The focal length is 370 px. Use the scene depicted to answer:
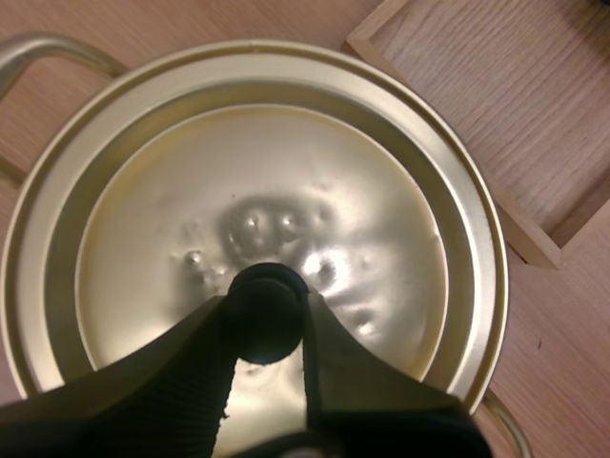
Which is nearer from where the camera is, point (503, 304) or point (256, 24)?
point (503, 304)

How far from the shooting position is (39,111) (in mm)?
184

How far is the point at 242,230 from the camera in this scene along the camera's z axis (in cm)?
14.9

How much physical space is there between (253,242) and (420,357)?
0.081 m

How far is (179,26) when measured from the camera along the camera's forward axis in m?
0.190

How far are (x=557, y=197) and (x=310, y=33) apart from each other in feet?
0.538

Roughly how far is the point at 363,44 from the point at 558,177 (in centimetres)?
13.2

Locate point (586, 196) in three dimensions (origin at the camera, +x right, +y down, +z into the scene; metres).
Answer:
(0.154, -0.018, 0.205)

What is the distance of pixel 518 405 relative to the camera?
8.62 inches

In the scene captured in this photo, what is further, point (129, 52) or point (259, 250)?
point (129, 52)

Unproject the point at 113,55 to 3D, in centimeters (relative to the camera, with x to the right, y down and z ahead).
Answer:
(-10.1, -8.8, 18.7)

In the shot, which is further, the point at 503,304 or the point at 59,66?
the point at 59,66

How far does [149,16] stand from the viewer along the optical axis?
7.40 inches

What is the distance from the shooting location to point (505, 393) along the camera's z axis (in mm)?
218

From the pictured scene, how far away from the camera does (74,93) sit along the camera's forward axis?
0.186 m

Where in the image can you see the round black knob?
(265, 291)

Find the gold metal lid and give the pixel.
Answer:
[287,182]

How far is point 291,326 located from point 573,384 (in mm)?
206

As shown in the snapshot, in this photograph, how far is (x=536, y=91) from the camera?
203 millimetres
